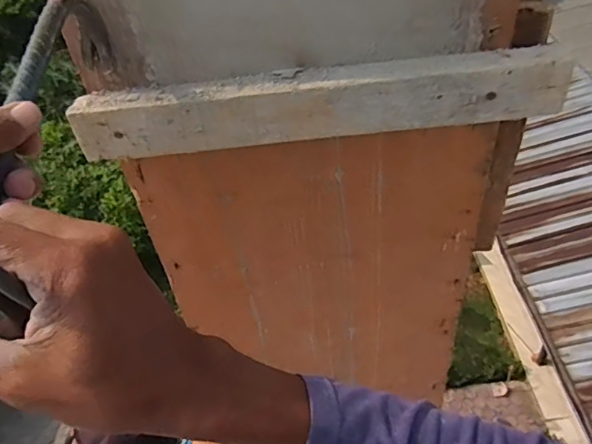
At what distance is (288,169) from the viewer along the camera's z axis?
0.548 meters

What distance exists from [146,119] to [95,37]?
0.259 feet

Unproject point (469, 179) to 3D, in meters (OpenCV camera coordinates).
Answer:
(0.196, -0.048, 0.583)

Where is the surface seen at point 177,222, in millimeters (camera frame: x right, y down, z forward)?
(-137, 0, 595)

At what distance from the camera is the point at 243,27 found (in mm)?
450

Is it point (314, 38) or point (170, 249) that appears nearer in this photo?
point (314, 38)

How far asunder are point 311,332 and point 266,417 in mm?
510

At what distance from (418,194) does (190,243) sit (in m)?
0.274

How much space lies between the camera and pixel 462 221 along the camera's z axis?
625mm

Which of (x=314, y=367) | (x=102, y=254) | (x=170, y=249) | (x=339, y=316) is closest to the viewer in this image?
(x=102, y=254)

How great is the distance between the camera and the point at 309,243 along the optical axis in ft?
2.077

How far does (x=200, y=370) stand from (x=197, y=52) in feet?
1.014

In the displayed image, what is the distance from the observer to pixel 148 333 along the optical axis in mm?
242

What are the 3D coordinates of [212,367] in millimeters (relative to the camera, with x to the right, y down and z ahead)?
(-43, 74, 265)

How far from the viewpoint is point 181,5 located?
435mm

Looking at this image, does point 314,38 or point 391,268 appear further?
point 391,268

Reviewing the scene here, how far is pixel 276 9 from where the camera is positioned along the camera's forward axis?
0.439m

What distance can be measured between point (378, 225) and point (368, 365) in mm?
306

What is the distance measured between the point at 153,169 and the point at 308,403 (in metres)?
0.344

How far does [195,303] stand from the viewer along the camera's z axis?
689mm

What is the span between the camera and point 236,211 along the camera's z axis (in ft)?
1.904

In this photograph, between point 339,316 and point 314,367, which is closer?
point 339,316

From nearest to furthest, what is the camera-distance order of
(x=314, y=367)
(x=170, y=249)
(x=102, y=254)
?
1. (x=102, y=254)
2. (x=170, y=249)
3. (x=314, y=367)
